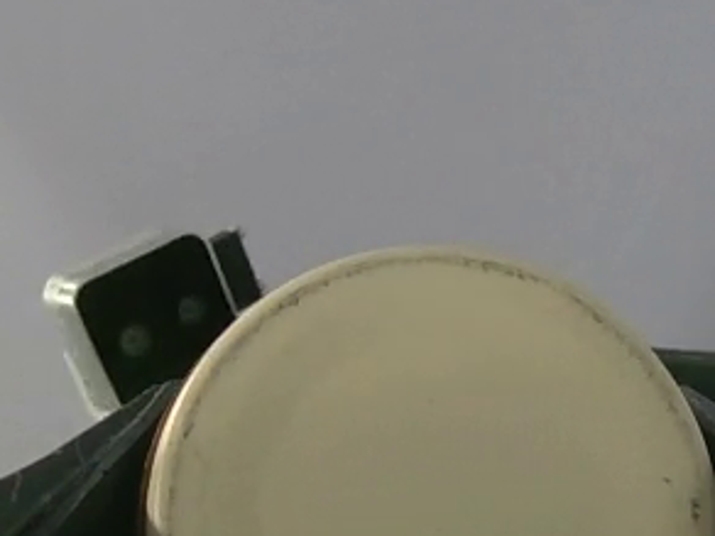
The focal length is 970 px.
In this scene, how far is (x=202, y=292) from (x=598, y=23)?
528mm

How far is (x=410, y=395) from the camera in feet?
0.355

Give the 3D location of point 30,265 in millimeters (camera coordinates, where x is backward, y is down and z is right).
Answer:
(-679, -1, -223)

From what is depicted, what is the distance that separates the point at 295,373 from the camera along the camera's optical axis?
109 millimetres

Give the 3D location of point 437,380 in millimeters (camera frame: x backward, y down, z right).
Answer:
(-108, 13, 9)

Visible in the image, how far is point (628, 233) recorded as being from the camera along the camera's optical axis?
74.4cm

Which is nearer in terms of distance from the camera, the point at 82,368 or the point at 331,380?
the point at 331,380

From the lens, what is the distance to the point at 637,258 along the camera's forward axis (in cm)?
74.9

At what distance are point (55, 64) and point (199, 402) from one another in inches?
23.51

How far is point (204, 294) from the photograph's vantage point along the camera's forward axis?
26.9 centimetres

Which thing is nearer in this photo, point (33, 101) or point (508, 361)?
point (508, 361)

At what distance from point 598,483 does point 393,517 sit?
0.023 meters

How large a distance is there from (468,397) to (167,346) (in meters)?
0.168

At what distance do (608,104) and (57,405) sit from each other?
46.0 centimetres

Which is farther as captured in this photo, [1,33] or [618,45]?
[618,45]

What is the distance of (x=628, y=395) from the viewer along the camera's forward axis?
0.352 ft

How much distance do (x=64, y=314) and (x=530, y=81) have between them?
1.698 ft

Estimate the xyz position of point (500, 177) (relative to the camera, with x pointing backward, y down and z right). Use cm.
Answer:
(-72.0, -6.8, 10.8)

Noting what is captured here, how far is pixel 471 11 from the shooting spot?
2.272ft

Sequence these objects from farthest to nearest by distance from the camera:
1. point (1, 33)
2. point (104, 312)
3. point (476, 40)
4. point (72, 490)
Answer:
1. point (476, 40)
2. point (1, 33)
3. point (104, 312)
4. point (72, 490)

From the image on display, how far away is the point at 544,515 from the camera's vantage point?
0.343ft

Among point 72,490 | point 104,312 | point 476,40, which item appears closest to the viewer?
point 72,490

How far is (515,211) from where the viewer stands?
2.383ft
